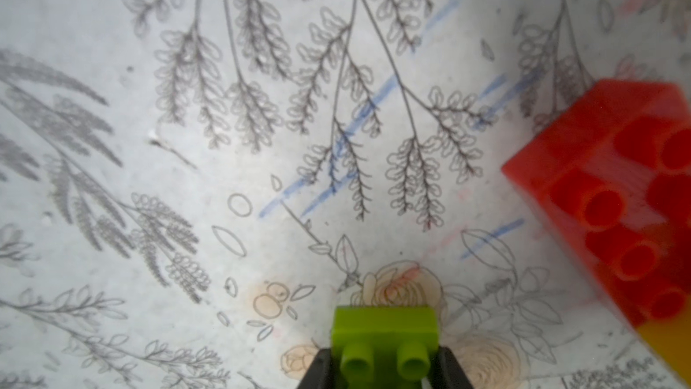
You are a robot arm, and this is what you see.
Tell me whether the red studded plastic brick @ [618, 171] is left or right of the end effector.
right
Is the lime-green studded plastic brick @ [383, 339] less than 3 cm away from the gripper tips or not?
Yes
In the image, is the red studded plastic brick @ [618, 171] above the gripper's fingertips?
Yes
